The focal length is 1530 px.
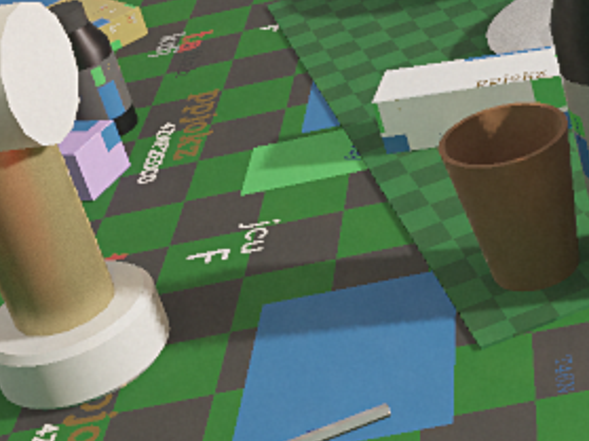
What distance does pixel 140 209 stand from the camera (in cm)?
98.9

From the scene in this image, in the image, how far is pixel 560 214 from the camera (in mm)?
754

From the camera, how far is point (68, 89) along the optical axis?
780 mm

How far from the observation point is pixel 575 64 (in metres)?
0.69

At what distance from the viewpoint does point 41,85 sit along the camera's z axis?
756 millimetres

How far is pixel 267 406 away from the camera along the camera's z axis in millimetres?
761

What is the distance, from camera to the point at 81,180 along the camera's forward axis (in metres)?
1.01

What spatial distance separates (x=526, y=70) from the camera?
0.91 metres

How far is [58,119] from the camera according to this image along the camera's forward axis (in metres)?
0.77
